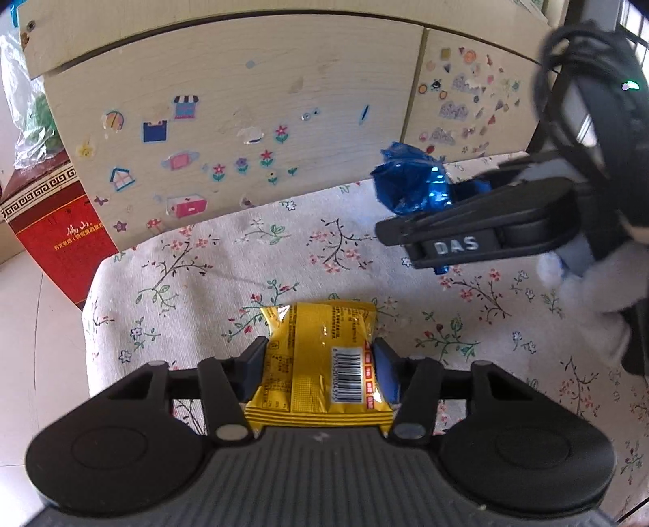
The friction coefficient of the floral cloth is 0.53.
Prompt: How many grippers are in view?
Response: Two grippers

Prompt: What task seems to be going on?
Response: Small wrapped packets seem to be getting picked up or moved with grippers.

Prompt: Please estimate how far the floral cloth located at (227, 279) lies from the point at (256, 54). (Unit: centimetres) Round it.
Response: around 15 cm

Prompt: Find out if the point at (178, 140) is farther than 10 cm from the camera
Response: yes

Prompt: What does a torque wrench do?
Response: It tightens a fastener to a chosen torque.

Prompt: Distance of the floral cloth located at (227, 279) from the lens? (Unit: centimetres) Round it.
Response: around 19 cm

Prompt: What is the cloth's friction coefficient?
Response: 0.53

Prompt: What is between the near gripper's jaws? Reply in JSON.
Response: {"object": "yellow packet"}

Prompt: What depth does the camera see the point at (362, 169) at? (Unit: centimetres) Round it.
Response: around 26 cm

